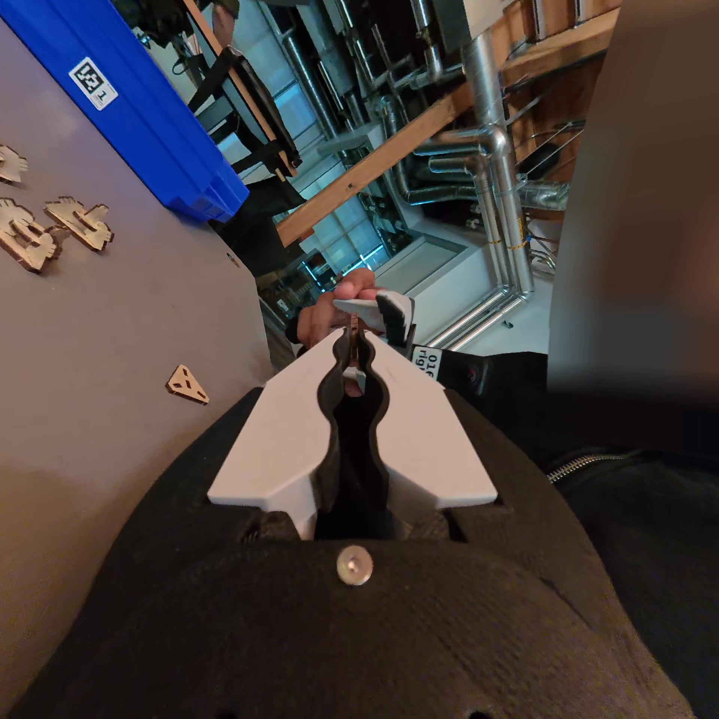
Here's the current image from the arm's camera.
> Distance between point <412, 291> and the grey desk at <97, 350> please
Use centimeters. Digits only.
341.9
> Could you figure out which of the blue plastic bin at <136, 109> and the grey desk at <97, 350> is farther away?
blue plastic bin
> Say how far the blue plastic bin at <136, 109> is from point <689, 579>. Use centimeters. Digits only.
65.4
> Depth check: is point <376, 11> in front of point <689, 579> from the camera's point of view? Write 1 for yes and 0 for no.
0
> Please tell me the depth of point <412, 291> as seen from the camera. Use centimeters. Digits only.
339.8
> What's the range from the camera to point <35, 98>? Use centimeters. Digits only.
26.4
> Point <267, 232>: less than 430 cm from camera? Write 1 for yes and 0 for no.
1
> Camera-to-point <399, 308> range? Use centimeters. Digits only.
18.7
